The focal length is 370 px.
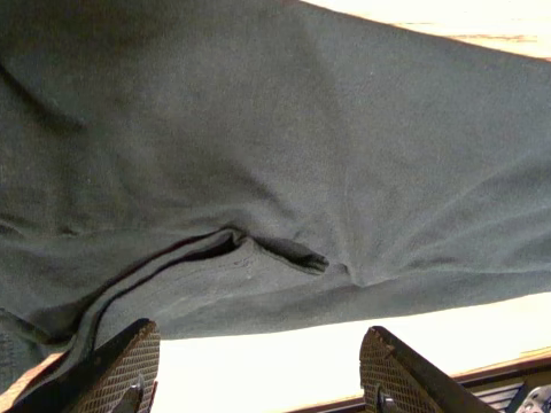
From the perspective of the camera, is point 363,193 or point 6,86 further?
point 363,193

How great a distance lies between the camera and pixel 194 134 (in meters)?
0.184

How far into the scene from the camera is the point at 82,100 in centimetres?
16.3

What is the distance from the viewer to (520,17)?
0.187 m

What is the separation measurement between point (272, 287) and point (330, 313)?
0.064 m

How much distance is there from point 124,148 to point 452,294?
268 mm

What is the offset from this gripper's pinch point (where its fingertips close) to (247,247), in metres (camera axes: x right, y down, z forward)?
(-0.012, -0.011, 0.119)

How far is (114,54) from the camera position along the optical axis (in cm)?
15.5

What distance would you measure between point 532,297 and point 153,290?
0.324m

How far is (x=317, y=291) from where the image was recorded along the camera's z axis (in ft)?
0.876

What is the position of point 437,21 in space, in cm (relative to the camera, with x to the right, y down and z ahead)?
(7.7, -8.8, 17.9)

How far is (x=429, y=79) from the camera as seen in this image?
0.196 meters

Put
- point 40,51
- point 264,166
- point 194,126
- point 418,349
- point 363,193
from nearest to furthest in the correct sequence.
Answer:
point 40,51, point 194,126, point 264,166, point 363,193, point 418,349

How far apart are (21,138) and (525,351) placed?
0.471 metres

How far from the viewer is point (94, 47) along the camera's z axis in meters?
0.152

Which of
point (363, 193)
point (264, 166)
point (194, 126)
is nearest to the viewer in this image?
point (194, 126)

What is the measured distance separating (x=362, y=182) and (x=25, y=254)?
0.628 feet

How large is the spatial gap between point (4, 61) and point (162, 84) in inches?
2.48

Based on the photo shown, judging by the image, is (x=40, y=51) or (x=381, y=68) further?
(x=381, y=68)

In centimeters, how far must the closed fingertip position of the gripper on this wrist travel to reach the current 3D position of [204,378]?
23.3

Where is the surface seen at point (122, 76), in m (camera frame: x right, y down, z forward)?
(-0.067, -0.057, 0.161)

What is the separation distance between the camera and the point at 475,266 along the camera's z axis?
0.289 m

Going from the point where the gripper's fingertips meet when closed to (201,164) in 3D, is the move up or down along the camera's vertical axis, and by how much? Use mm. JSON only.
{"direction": "up", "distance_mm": 56}

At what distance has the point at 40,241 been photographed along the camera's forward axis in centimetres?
18.8

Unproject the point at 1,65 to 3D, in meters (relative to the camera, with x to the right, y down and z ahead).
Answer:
(-0.113, -0.058, 0.149)

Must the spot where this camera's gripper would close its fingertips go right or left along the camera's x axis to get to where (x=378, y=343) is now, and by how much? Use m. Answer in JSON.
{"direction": "right", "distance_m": 0.027}
